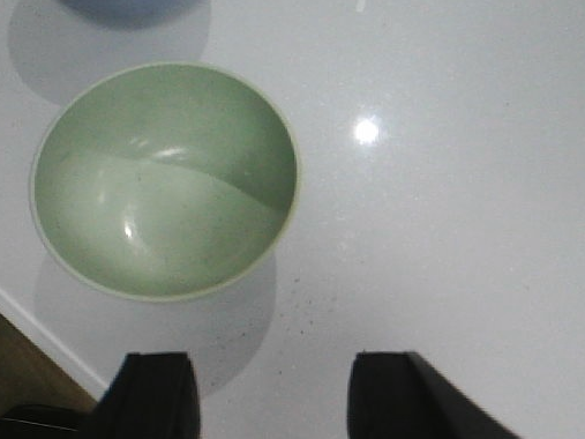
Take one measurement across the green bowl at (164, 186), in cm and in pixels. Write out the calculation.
Actual size: about 13.1 cm
Edge pixels: (31, 181), (297, 181)
Apparent size = 297 - 31 = 266 px
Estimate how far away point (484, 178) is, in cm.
34.8
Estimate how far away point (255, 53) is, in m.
0.383
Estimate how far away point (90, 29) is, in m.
0.392
